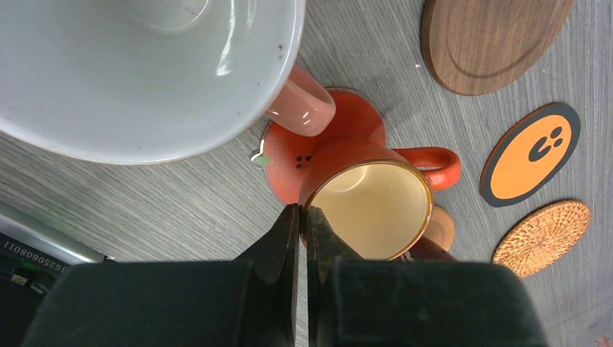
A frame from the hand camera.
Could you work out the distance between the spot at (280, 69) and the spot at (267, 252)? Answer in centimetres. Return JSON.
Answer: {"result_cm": 4.9}
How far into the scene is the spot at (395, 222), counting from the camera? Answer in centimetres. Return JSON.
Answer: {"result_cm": 16.0}
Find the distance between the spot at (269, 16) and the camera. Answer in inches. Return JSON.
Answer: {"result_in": 2.6}
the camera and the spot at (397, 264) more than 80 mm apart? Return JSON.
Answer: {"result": false}
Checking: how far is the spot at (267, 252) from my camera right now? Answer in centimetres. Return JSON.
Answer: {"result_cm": 8.7}
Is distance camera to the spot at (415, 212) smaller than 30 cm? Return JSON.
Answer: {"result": true}
